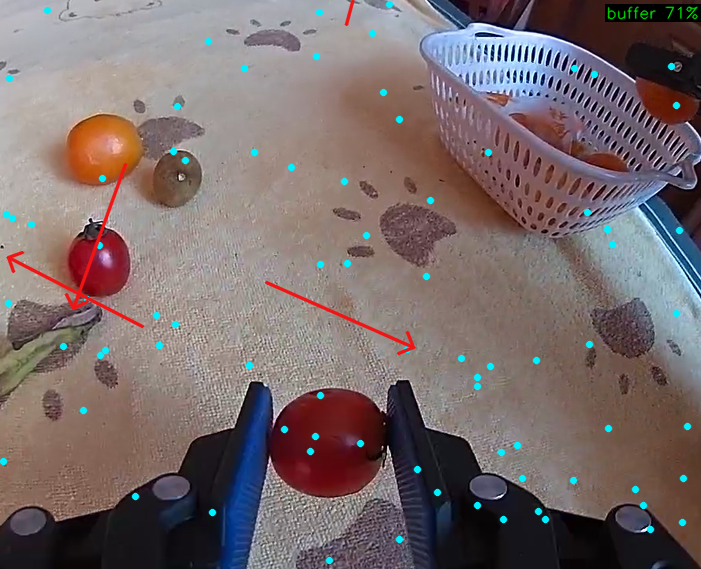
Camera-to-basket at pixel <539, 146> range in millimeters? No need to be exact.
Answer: 208 millimetres
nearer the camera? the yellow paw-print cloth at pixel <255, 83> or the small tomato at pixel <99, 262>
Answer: the small tomato
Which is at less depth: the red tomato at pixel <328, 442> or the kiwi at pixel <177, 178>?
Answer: the red tomato
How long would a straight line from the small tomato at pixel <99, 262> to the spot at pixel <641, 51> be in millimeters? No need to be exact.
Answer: 279 millimetres
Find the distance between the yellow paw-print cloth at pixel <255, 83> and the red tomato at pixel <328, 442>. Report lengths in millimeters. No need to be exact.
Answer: 280 millimetres
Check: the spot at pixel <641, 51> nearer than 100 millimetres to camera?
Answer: nope
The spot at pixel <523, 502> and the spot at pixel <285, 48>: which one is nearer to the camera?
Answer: the spot at pixel <523, 502>
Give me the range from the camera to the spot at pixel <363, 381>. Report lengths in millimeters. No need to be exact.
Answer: 199 millimetres
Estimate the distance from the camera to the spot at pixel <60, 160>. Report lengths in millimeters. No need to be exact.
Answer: 238 millimetres
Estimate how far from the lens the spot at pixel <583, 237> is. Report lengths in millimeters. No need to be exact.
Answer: 277 millimetres
